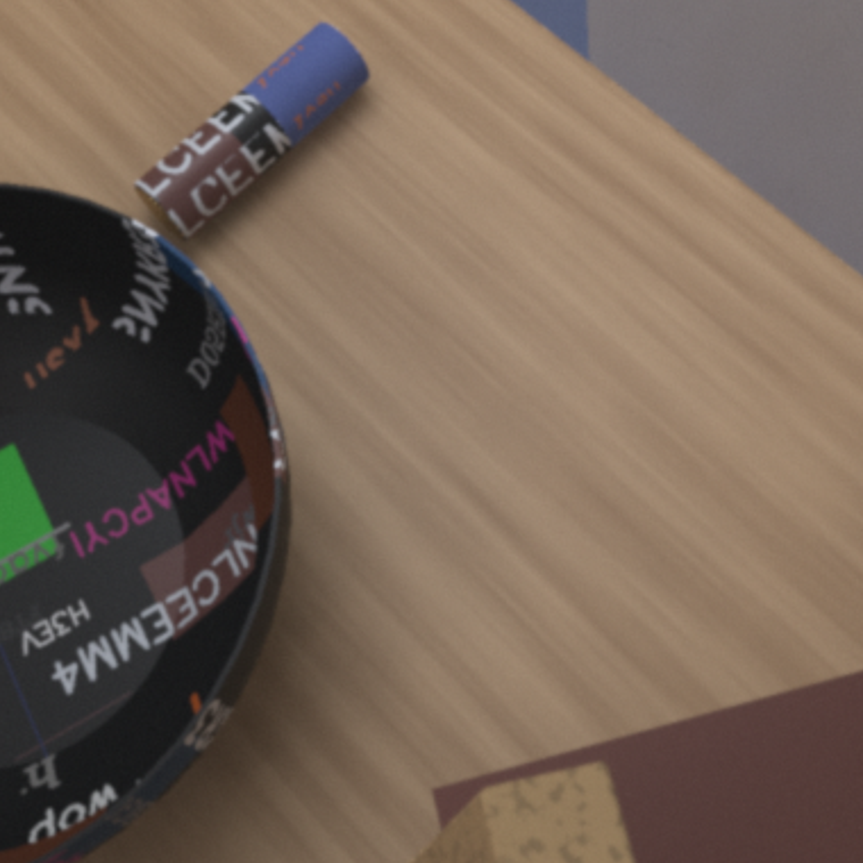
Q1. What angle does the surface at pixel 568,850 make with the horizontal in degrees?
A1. About 18 degrees.

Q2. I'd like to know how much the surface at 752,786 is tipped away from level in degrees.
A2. About 0 degrees.

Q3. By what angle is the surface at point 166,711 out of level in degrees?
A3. About 38 degrees.

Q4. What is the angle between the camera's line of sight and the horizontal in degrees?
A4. About 68 degrees.

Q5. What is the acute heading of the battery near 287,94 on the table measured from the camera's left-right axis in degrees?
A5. About 45 degrees.

